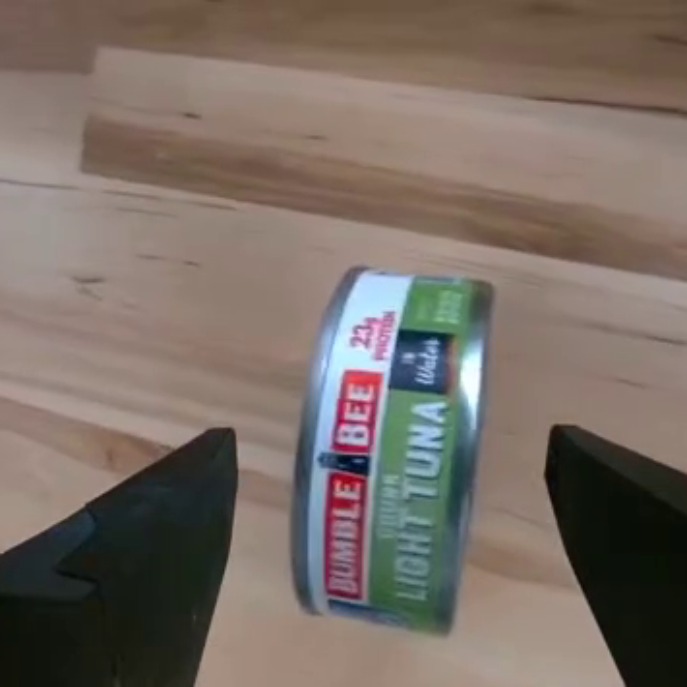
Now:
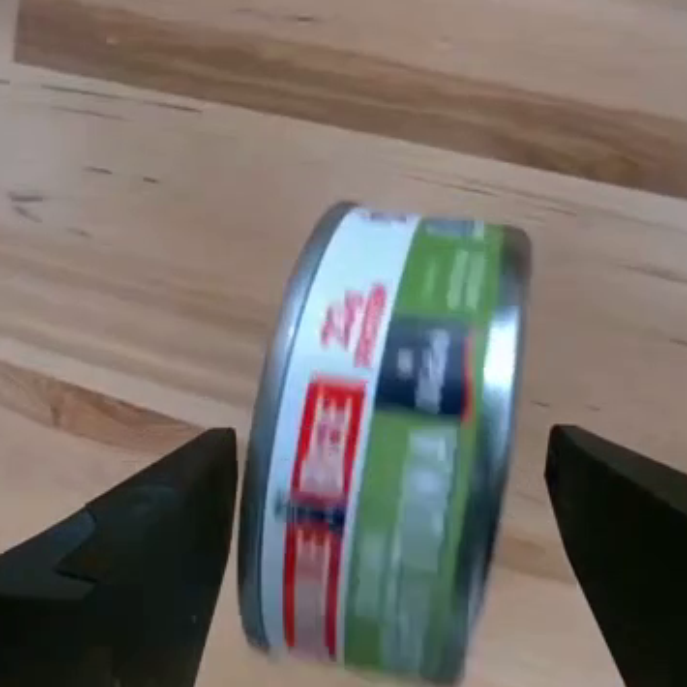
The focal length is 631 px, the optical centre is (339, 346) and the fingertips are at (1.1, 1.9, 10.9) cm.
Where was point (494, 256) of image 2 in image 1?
[467, 297]
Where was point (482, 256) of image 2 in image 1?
[459, 294]
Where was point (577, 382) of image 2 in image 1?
[542, 414]
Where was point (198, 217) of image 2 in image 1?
[231, 293]
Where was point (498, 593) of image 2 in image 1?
[478, 597]
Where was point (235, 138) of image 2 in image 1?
[262, 229]
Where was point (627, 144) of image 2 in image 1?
[571, 228]
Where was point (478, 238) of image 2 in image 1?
[457, 284]
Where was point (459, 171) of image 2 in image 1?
[440, 251]
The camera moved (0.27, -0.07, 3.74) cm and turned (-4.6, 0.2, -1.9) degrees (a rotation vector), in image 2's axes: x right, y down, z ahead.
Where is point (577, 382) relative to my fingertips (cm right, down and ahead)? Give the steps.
Same point in image 1: (542, 414)
Lens distortion: small
Without the rotation = (542, 414) rotated by (4.6, -0.2, 1.9) degrees = (537, 370)
Parallax in x = 537 − 577 = -40 px
Pixels from centre = 537 − 339 = 198 px
Depth = (focal length × move right − pixels from centre × move ahead) ÷ parallax = (631 × 0.27 − 198 × 3.74) ÷ (-40) = (170.37 − 740.52) ÷ (-40) = -570.15 ÷ (-40) = 14.3 cm
Right of the camera = (x − centre x) × depth ÷ focal length = (577 − 339) × 14.3 ÷ 631 = 5.4 cm
Down from the camera = (y − centre y) × depth ÷ focal length = (382 − 346) × 14.3 ÷ 631 = 0.8 cm
From the fingertips = (right, down, depth) − fingertips = (5.4, 0.8, 14.3) − (1.1, 1.9, 10.9) = (4.3, -1.1, 3.4) cm
If I closed now, would that point be between the fingertips? no
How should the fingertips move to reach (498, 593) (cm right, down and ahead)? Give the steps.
Same point in image 1: (478, 597)
Lens distortion: small
Without the rotation = (478, 597) rotated by (4.6, -0.2, 1.9) degrees = (464, 544)
Parallax in y = 544 − 593 = -49 px
Pixels from centre = 544 − 346 = 198 px
Depth = (focal length × move down − pixels from centre × move ahead) ÷ parallax = (631 × (-0.07) − 198 × 3.74) ÷ (-49) = (-44.17 − 740.52) ÷ (-49) = -784.69 ÷ (-49) = 16.0 cm
Right of the camera = (x − centre x) × depth ÷ focal length = (498 − 339) × 16.0 ÷ 631 = 4.0 cm
Down from the camera = (y − centre y) × depth ÷ focal length = (593 − 346) × 16.0 ÷ 631 = 6.3 cm
From the fingertips = (right, down, depth) − fingertips = (4.0, 6.3, 16.0) − (1.1, 1.9, 10.9) = (2.9, 4.4, 5.1) cm
If I closed now, would that point be between the fingertips? no
